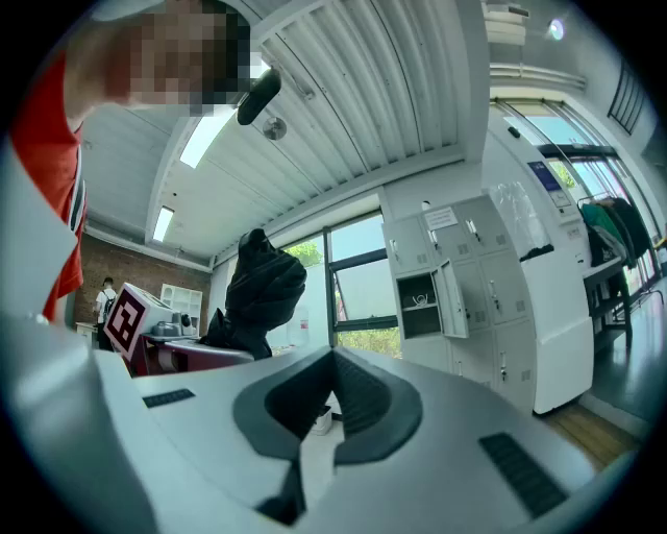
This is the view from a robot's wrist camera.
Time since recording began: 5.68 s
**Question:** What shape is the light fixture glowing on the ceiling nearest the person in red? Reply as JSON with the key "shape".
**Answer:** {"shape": "rectangle"}

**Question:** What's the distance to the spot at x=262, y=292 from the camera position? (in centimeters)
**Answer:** 16cm

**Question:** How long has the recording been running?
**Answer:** 5.68 s

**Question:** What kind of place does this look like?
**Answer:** It looks like an indoor workspace with large windows, a white ribbed ceiling and a brick wall at the back.

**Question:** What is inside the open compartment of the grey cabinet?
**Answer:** A small white object is inside the open compartment.

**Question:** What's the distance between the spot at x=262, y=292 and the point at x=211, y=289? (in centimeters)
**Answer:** 483cm

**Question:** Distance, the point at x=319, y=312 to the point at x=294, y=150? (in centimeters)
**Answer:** 210cm

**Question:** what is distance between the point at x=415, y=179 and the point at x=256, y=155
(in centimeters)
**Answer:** 194cm

